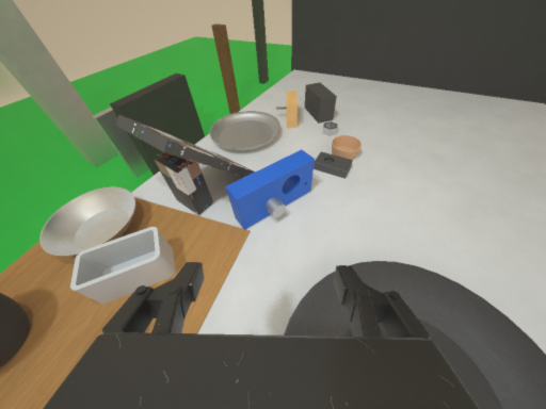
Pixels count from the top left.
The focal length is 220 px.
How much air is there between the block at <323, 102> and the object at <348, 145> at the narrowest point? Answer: 107 millimeters.
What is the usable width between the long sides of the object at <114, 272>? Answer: 45 millimeters.
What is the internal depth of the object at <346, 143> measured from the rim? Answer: 25 millimeters.
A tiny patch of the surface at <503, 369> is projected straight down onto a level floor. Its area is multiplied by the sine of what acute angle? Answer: 72°.
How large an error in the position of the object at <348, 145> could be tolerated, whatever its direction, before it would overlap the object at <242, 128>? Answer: 123 millimeters.
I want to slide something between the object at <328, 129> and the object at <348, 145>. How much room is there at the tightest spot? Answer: 45 millimeters.
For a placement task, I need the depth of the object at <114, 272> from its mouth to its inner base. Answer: 45 millimeters.
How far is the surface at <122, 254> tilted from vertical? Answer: 0°.
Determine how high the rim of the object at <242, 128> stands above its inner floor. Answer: 17 millimeters.
